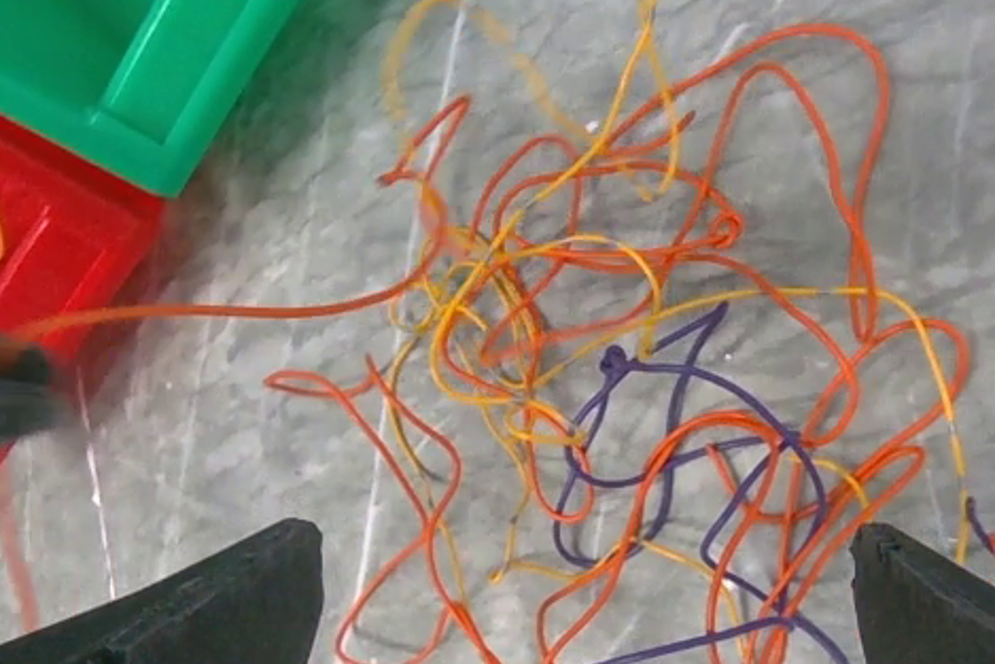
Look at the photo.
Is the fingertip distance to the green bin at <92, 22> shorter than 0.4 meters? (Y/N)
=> Y
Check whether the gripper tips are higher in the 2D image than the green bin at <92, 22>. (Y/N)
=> N
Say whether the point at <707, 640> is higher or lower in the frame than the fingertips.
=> lower
